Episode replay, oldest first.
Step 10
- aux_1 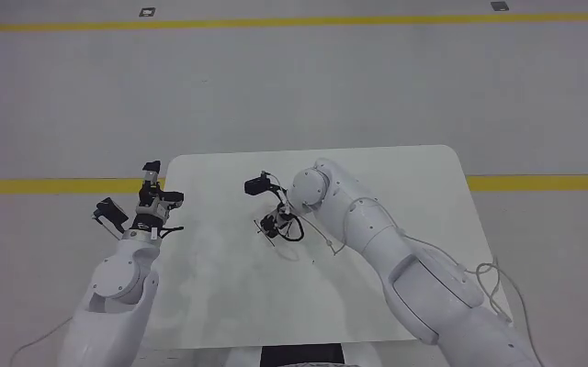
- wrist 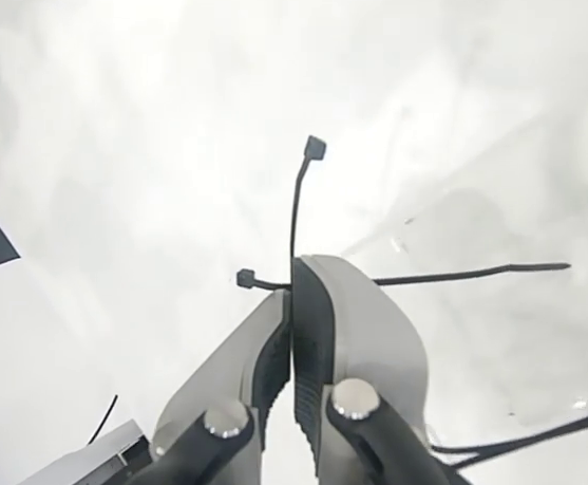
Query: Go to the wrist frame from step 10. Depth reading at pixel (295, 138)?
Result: approximately 18.2 cm
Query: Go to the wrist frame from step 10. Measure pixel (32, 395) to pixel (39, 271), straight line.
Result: approximately 234.9 cm
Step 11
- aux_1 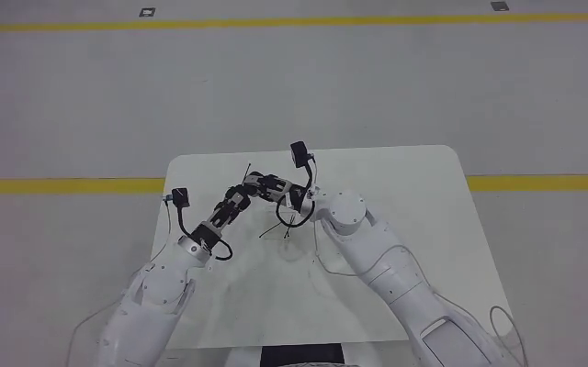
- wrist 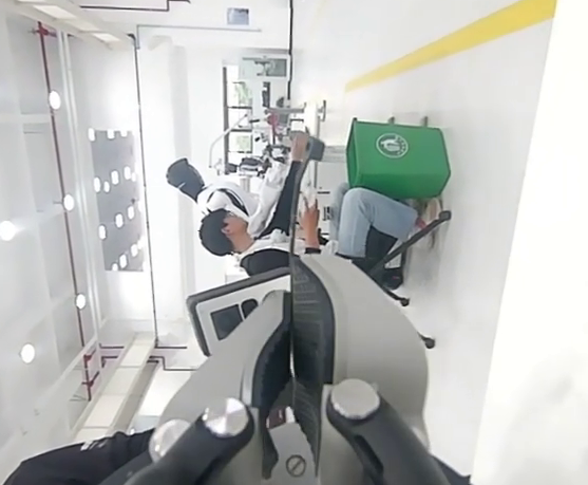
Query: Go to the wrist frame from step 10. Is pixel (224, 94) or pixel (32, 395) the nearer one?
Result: pixel (224, 94)
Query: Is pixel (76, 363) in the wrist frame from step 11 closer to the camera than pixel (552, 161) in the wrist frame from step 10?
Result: no
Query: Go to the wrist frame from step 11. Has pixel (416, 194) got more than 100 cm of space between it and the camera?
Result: yes
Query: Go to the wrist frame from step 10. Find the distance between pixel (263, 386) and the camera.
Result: approximately 9.9 cm
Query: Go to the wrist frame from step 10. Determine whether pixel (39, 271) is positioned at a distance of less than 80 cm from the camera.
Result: yes
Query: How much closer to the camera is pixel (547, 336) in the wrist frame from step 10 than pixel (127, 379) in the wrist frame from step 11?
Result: 719.2 cm
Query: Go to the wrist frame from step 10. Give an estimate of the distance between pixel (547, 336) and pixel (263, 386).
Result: approximately 9.9 cm
